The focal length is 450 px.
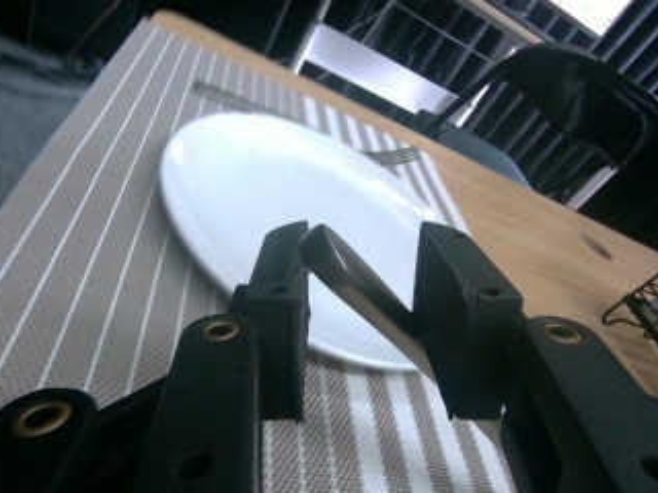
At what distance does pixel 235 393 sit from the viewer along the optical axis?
58mm

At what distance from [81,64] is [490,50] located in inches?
63.95

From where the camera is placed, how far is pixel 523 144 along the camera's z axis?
7.557 ft

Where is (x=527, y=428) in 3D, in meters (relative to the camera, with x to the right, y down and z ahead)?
(0.031, 0.028, 0.069)

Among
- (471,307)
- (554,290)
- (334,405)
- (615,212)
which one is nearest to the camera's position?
(471,307)

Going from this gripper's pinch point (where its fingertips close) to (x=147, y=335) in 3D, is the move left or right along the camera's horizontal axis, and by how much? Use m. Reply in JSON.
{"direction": "left", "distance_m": 0.079}

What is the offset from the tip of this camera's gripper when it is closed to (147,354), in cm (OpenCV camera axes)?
(-7.6, 3.3, 5.2)

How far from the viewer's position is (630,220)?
1438 mm

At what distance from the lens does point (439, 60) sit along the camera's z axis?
2.004 m

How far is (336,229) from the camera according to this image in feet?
0.923

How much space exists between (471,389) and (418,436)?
13.3 cm

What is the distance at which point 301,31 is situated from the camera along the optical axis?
5.726ft

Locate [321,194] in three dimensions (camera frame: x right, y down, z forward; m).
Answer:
(-0.005, -0.035, 0.303)

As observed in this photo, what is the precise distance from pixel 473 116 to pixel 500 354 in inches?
92.42

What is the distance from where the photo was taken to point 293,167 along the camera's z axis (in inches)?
12.00

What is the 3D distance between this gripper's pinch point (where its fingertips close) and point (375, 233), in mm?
186

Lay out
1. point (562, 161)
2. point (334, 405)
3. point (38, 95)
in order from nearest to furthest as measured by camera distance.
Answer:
point (334, 405)
point (38, 95)
point (562, 161)

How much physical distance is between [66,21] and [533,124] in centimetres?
202.7

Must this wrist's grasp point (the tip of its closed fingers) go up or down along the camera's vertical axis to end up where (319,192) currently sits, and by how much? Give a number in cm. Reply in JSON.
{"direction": "up", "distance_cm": 4.5}

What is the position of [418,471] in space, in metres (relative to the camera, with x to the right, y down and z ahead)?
(0.037, 0.094, 0.185)

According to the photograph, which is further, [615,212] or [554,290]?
[615,212]

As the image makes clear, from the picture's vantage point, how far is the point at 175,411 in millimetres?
55

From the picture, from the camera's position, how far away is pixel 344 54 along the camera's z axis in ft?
6.031

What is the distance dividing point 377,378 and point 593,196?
62.37 inches

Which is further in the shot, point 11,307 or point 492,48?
point 492,48

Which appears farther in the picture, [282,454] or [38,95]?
[38,95]

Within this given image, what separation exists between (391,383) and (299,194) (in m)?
0.134
